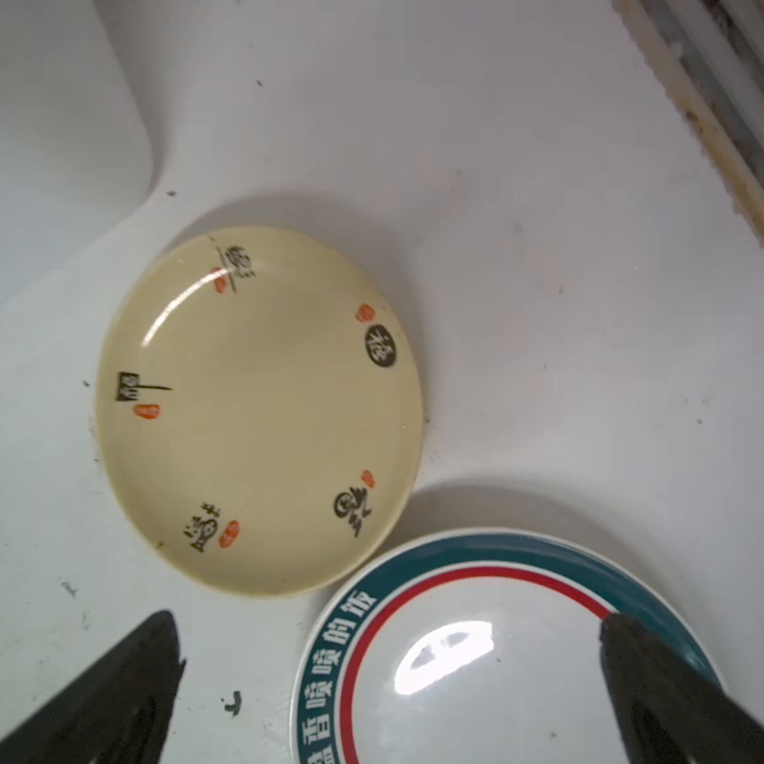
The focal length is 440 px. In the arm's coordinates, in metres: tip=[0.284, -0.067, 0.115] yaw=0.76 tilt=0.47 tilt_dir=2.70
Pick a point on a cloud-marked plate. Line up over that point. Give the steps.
Cloud-marked plate: at (449, 679)
Where the gripper would land: (421, 497)
Gap right in the image ≈ 0.013 m
Gap up in the image ≈ -0.078 m
Image right, in the arm's axes = (cos(yaw), sin(yaw)) = (cos(0.76), sin(0.76)) = (0.725, 0.689)
Image up, in the arm's axes = (-sin(yaw), cos(yaw)) = (-0.689, 0.725)
Move = gap right · image right + gap up · image up = 0.013 · (0.725, 0.689) + (-0.078) · (-0.689, 0.725) = (0.063, -0.048) m
New position = tip + move = (0.284, -0.067) + (0.063, -0.048) = (0.347, -0.115) m
Distance to move = √(0.063² + (-0.048)²) = 0.079 m
Already lined up (within 0.02 m)? 0.079 ≥ 0.02, so no
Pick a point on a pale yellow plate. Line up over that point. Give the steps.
Pale yellow plate: at (263, 423)
Where the gripper would land: (421, 497)
Gap right in the image ≈ -0.075 m
Gap up in the image ≈ 0.030 m
Image right, in the arm's axes = (cos(yaw), sin(yaw)) = (cos(0.76), sin(0.76)) = (0.725, 0.689)
Image up, in the arm's axes = (-sin(yaw), cos(yaw)) = (-0.689, 0.725)
Move = gap right · image right + gap up · image up = -0.075 · (0.725, 0.689) + 0.030 · (-0.689, 0.725) = (-0.075, -0.030) m
New position = tip + move = (0.284, -0.067) + (-0.075, -0.030) = (0.209, -0.097) m
Distance to move = √((-0.075)² + (-0.030)²) = 0.081 m
Already lined up (within 0.02 m)? 0.081 ≥ 0.02, so no
